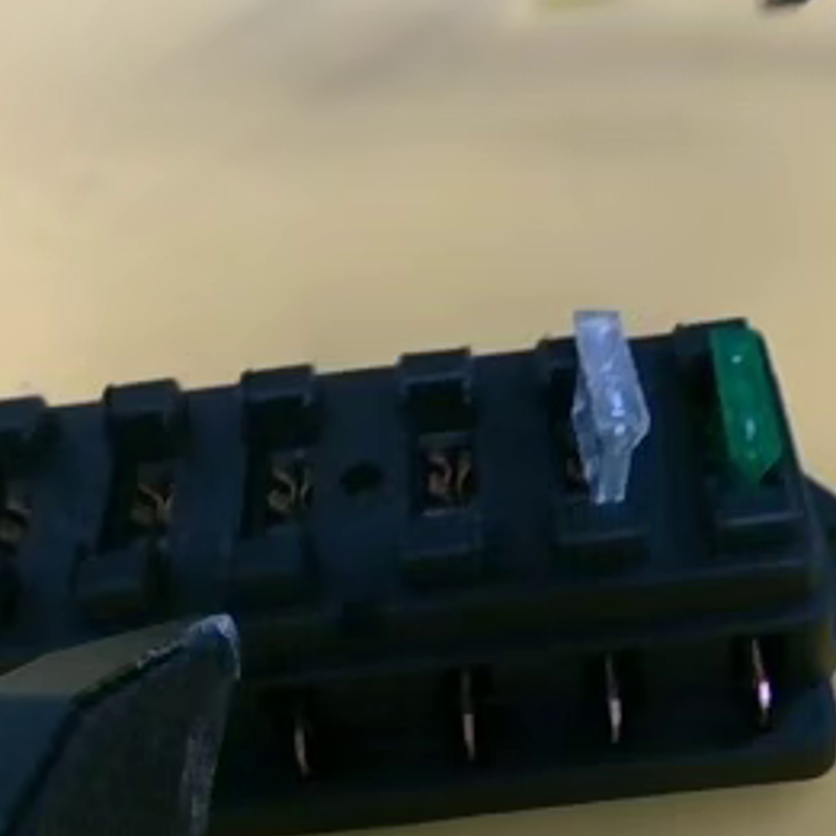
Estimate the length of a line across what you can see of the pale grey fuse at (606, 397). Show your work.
Real span ≈ 2.0 cm
Edges: (590, 313), (627, 499)
Span in pixels = √((627 - 590)² + (499 - 313)²) = 190 px
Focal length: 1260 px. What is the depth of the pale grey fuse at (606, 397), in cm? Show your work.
Distance from the camera = focal length · real span / span in pixels = 1260 · 2.0 / 190 = 13.3 cm
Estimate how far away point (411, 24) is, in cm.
23.5
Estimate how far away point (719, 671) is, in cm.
13.0
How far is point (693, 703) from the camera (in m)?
0.132
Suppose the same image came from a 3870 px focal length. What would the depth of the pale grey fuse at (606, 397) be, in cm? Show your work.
Distance from the camera = focal length · real span / span in pixels = 3870 · 2.0 / 190 = 40.7 cm
